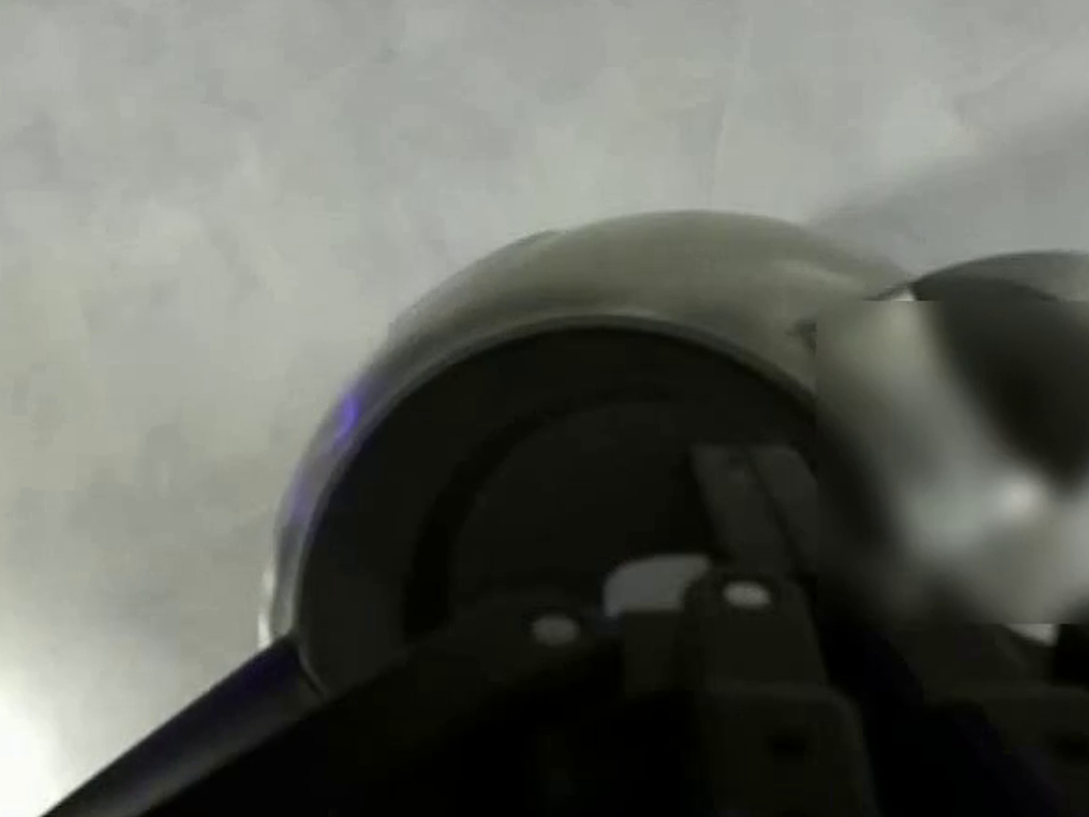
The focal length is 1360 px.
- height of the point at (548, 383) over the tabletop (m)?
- 0.231 meters.
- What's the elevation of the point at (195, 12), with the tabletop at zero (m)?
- 0.000 meters.
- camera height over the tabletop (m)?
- 0.401 meters.
